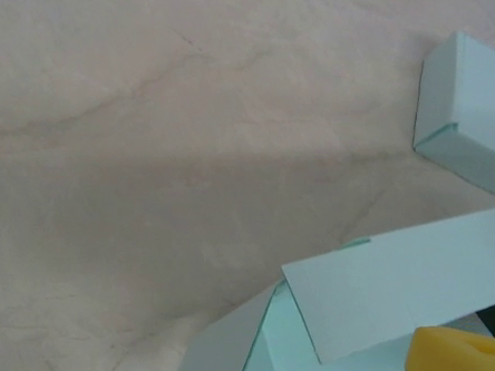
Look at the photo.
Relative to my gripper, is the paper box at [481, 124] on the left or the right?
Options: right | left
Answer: right
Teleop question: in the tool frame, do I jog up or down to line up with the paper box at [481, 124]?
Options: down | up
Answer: down
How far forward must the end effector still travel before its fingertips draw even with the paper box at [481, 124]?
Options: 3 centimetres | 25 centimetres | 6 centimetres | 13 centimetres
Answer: 25 centimetres
